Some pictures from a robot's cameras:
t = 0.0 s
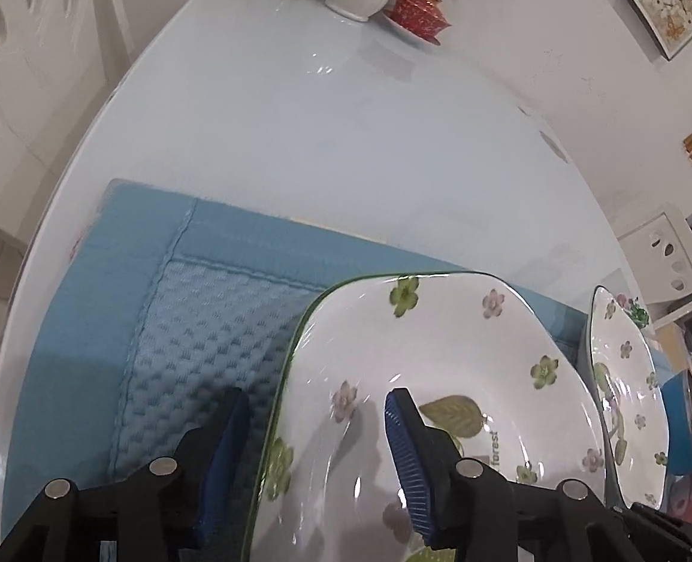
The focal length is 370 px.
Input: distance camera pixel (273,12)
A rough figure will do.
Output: About 34 cm
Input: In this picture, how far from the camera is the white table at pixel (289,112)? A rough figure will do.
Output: About 23 cm
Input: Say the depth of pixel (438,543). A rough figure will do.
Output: About 6 cm
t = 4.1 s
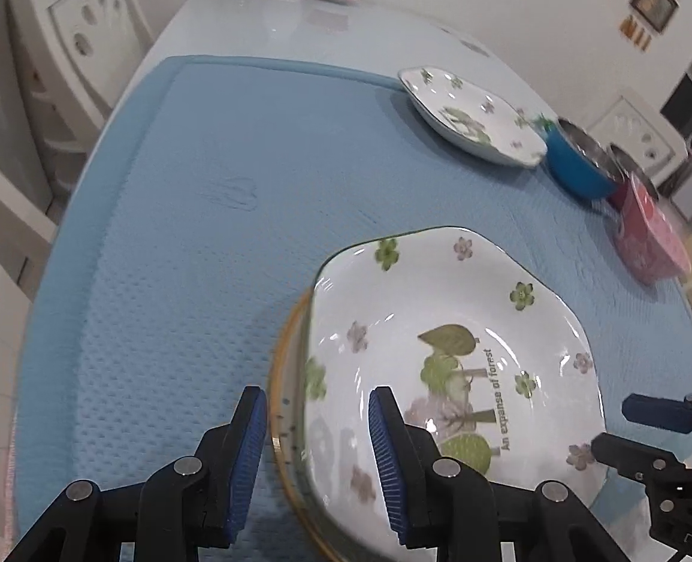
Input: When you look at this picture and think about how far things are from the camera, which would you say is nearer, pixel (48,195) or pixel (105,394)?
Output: Pixel (105,394)
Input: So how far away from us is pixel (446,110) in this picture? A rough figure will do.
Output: About 41 cm
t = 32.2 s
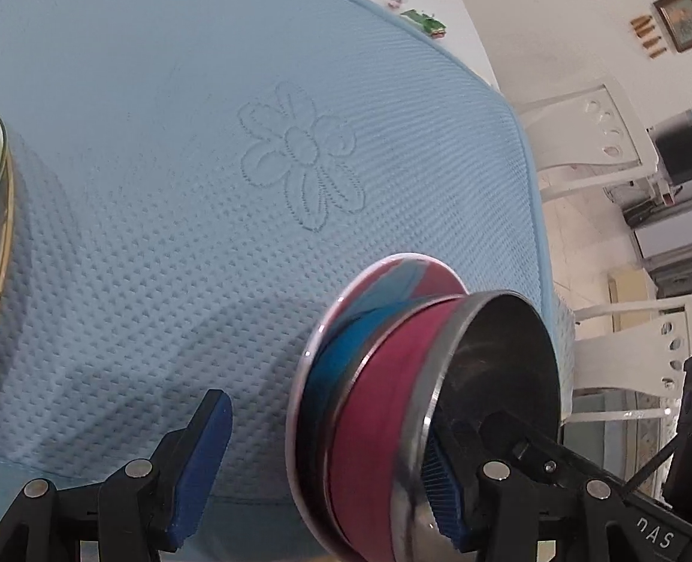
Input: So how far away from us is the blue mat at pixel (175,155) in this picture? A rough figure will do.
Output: About 17 cm
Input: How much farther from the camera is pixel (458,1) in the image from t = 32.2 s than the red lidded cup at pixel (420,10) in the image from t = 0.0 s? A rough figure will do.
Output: 8 cm
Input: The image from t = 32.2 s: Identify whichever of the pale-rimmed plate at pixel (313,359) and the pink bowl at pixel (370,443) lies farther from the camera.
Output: The pale-rimmed plate
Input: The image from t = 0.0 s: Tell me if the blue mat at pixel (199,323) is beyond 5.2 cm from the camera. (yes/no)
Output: Yes
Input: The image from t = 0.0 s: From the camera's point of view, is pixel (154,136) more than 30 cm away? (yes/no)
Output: No
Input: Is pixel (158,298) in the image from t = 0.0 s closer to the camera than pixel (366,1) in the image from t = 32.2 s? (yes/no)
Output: Yes
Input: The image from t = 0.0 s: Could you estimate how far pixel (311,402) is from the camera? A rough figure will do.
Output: About 10 cm
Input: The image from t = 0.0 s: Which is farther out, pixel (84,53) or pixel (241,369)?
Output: Pixel (84,53)
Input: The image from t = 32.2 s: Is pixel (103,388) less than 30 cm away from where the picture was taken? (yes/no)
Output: Yes
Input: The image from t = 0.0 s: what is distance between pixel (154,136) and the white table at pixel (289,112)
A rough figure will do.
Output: About 10 cm
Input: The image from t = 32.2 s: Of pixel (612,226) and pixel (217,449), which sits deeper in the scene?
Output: Pixel (612,226)
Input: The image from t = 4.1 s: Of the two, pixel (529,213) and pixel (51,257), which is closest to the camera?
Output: Pixel (51,257)
